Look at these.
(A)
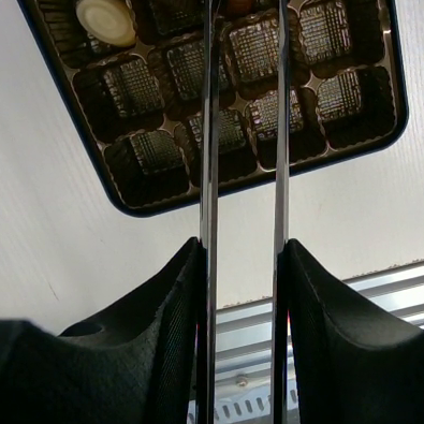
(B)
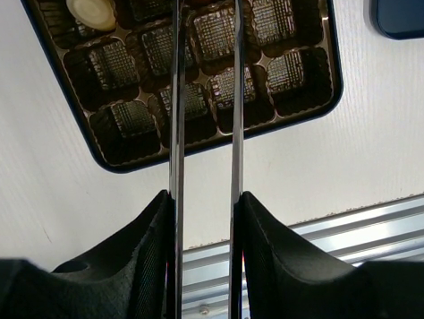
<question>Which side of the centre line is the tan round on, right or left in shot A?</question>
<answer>left</answer>
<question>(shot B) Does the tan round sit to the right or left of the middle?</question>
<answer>left</answer>
